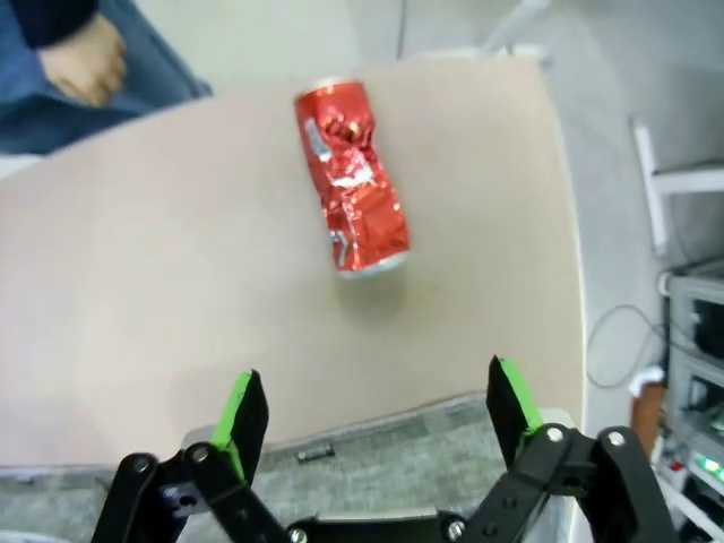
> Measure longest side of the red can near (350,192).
around 12.4 cm
